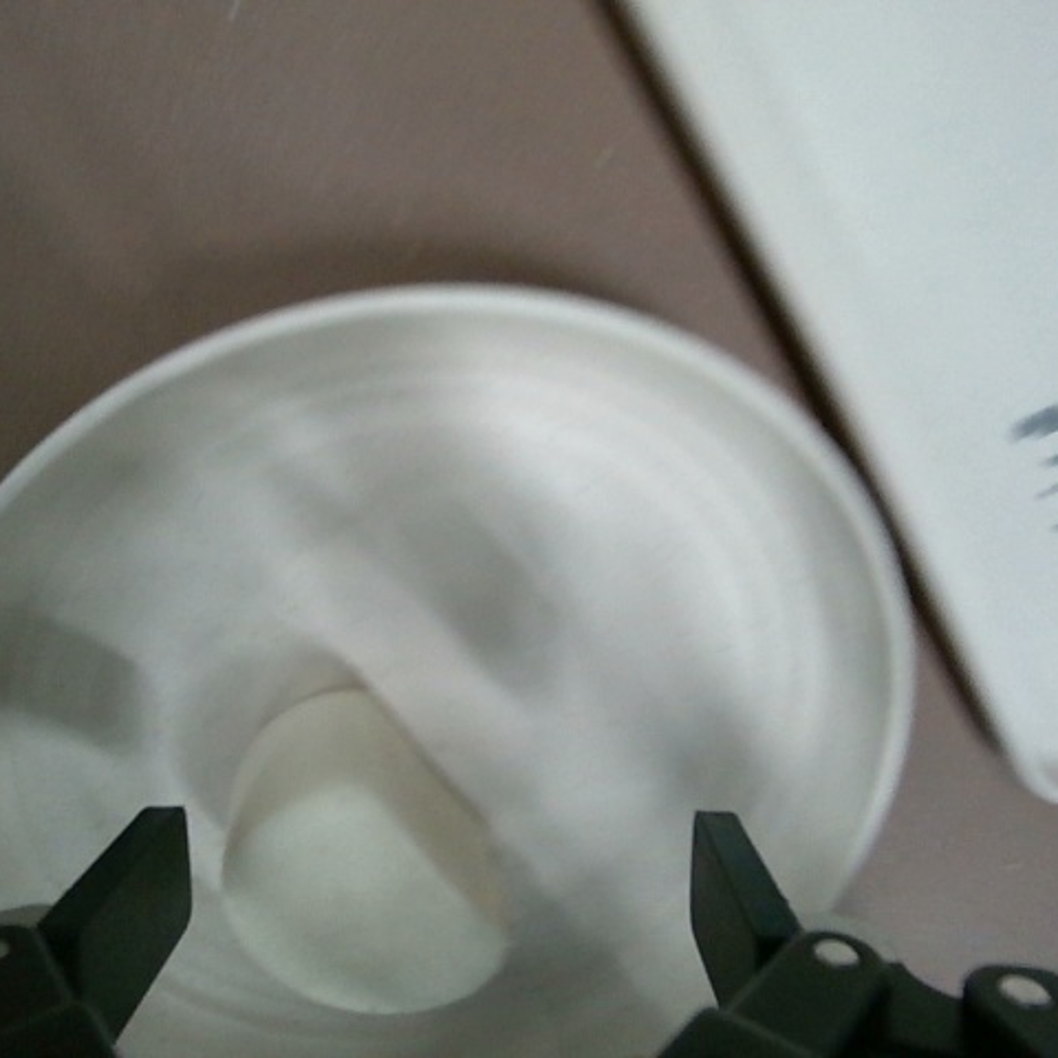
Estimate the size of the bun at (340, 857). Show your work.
Physical span ≈ 6.5 cm
Opposite edges: (250, 750), (460, 1000)
Span in the image = √((460 - 250)² + (1000 - 750)²) = 326 px
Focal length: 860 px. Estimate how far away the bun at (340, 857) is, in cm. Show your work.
Depth = focal length × physical span / span in the image = 860 × 6.5 / 326 = 17.1 cm
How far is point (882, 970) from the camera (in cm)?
10.2
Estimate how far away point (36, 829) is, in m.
0.175
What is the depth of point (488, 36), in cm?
14.3
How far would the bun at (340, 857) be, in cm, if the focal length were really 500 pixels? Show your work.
Depth = focal length × physical span / span in the image = 500 × 6.5 / 326 = 10.0 cm
